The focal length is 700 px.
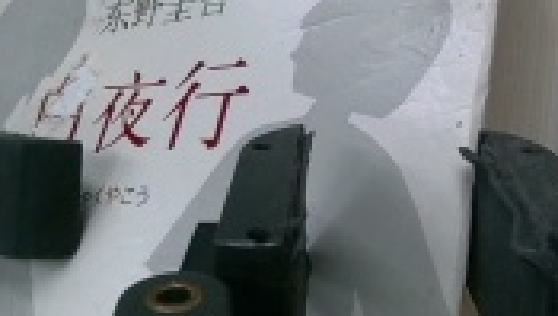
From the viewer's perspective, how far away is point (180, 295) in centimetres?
6.9

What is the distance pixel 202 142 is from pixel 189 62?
0.092ft

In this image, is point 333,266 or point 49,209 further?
point 49,209

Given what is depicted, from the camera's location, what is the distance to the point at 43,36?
18.6cm

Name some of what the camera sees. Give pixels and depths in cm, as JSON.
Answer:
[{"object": "cover", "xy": [326, 1], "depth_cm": 13.1}]

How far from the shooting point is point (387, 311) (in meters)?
0.090

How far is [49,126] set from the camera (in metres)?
0.167

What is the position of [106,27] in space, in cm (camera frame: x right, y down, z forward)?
(-4.2, -3.2, 17.3)

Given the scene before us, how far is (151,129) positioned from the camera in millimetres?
138

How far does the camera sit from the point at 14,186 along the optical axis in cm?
13.3

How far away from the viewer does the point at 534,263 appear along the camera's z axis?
2.88 inches

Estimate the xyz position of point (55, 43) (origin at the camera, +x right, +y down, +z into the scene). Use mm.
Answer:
(-57, -30, 182)

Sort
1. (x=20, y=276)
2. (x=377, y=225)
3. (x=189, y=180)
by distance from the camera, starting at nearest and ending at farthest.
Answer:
(x=377, y=225) → (x=189, y=180) → (x=20, y=276)

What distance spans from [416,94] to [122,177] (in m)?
0.061

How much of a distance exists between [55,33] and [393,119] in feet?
0.379

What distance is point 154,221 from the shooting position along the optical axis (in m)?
0.120

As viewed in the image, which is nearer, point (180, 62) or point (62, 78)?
point (180, 62)

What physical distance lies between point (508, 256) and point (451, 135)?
0.021 metres
